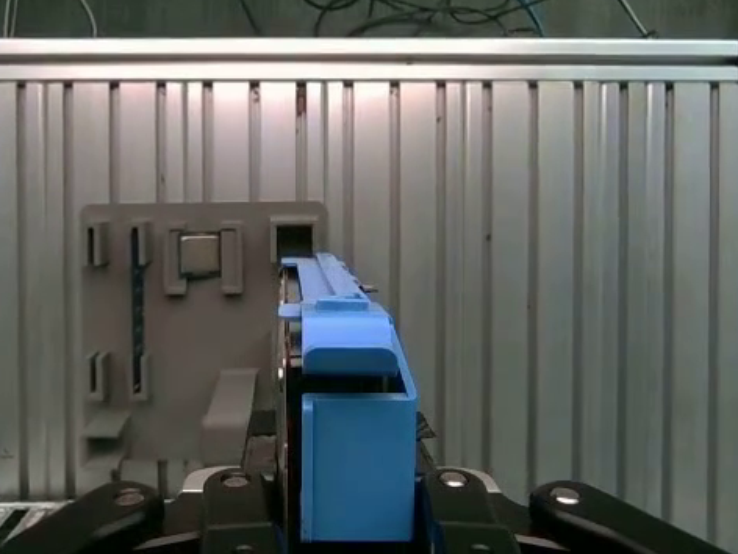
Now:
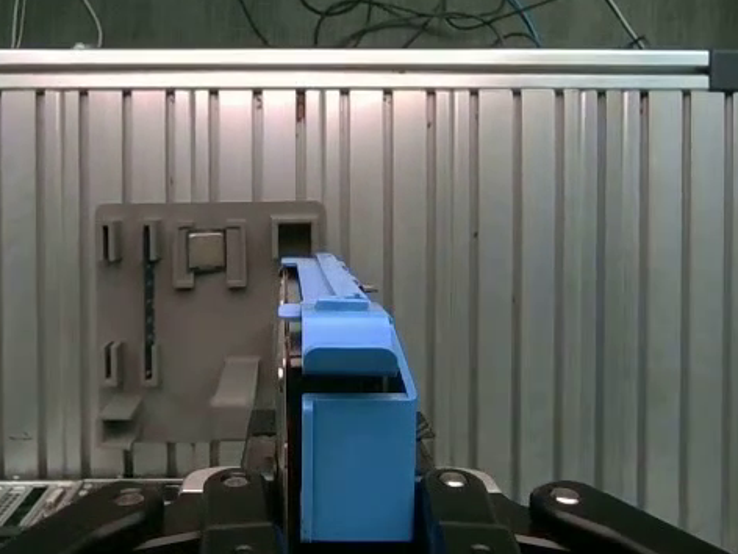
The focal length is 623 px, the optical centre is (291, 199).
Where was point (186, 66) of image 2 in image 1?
[179, 56]
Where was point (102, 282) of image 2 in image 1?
[87, 288]
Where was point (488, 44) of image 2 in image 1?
[499, 36]
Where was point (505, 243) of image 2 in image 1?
[521, 246]
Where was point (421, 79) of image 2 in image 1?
[430, 70]
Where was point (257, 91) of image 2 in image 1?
[254, 83]
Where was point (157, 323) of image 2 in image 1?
[146, 332]
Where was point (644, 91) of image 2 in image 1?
[670, 83]
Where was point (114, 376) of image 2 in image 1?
[100, 389]
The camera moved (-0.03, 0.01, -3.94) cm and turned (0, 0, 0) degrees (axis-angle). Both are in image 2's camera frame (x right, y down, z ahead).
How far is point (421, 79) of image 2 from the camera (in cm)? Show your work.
Same point in image 1: (430, 70)
Lens distortion: small
Without the rotation = (430, 70) rotated by (0, 0, 0) degrees = (430, 70)
Disparity in x = 430 - 421 = 9 px, too small to triangulate
Estimated depth ≈ 57.1 cm
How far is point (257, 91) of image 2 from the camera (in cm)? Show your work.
Same point in image 1: (254, 83)
Lens distortion: small
Without the rotation = (254, 83) rotated by (0, 0, 0) degrees = (254, 83)
Disparity in y = 83 - 91 = -8 px, too small to triangulate
Estimated depth ≈ 57.2 cm
